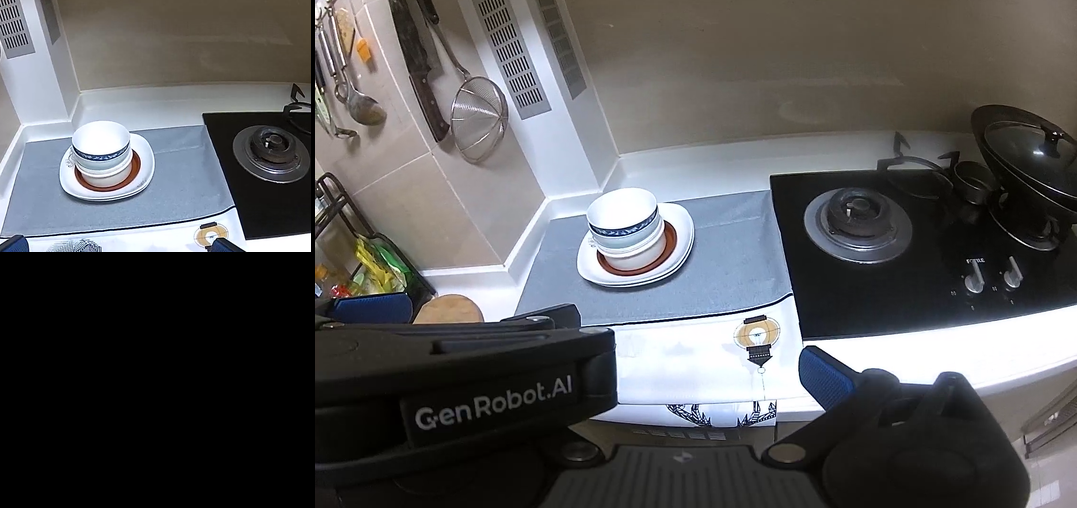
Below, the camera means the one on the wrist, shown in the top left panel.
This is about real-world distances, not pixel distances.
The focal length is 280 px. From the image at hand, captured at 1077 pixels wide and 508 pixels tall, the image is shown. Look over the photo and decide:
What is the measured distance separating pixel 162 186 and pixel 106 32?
1.463 feet

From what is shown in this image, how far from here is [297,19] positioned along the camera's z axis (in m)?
0.721

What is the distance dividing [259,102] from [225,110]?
127mm

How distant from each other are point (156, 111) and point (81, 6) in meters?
0.369

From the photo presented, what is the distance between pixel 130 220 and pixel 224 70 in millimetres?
532

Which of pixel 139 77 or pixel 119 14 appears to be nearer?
pixel 119 14

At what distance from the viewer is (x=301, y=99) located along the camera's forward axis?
0.825 m

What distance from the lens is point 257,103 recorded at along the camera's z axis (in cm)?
84.1

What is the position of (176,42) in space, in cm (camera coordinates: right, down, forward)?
(6.4, -23.8, 77.2)

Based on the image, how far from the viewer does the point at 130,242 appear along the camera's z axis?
19.09 inches

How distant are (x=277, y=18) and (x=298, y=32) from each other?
8.2 cm

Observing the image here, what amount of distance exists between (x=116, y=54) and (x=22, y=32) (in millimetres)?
282

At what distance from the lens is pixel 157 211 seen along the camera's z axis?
21.29 inches

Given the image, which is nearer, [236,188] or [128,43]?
[236,188]

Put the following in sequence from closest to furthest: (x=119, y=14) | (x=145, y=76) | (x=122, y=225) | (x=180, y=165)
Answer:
1. (x=122, y=225)
2. (x=180, y=165)
3. (x=119, y=14)
4. (x=145, y=76)

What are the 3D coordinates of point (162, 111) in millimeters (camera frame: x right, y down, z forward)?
(22, -44, 828)

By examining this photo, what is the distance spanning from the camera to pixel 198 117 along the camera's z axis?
79.2 centimetres

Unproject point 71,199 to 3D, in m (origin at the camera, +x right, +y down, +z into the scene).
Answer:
(-0.181, 0.156, 0.573)

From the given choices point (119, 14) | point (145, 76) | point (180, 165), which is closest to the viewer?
point (180, 165)

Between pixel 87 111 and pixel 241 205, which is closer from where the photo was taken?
pixel 241 205

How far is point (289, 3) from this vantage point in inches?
27.29

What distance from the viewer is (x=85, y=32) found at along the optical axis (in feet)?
2.445

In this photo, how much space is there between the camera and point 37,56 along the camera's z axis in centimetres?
62.9
